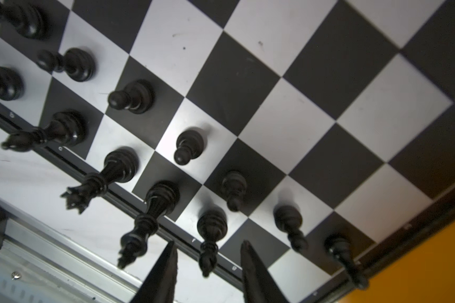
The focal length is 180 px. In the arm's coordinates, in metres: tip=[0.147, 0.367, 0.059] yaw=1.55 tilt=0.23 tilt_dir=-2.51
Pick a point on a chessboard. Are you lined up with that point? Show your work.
Chessboard: at (320, 93)
Where the gripper would land: (205, 250)
Offset right in the image: about 0.054 m
Offset up in the image: about 0.075 m
Image right, in the arm's axes = (cos(yaw), sin(yaw)) = (cos(1.55), sin(1.55)) = (0.021, 1.000)
Image up, in the arm's axes = (-sin(yaw), cos(yaw)) = (-1.000, 0.021)
Move = offset right * image right + offset up * image up = 0.054 * (0.021, 1.000) + 0.075 * (-1.000, 0.021) = (-0.074, 0.056) m
Goal = tip + move = (0.147, 0.367) + (-0.074, 0.056) = (0.073, 0.423) m
Distance to move = sqrt((-0.074)^2 + 0.056^2) = 0.093 m
Lined up (within 0.02 m)? 0.093 >= 0.02, so no
